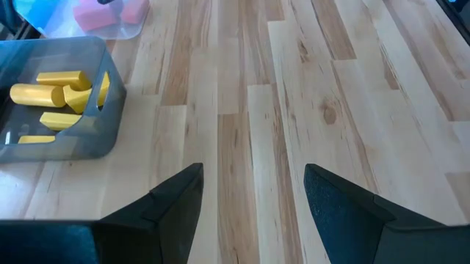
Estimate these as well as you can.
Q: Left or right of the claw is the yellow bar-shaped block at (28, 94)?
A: left
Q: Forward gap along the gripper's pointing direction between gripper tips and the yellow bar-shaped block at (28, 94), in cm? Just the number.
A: 22.4
